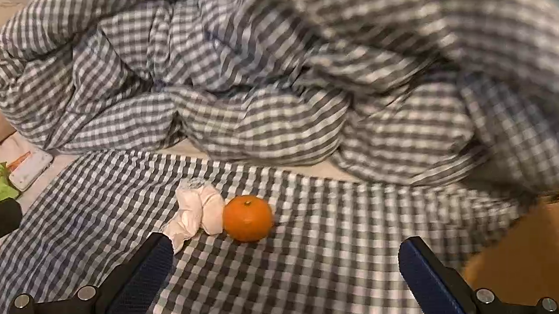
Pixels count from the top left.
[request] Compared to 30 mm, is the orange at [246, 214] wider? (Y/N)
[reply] Y.
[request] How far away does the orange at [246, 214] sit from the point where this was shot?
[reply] The depth is 281 mm.
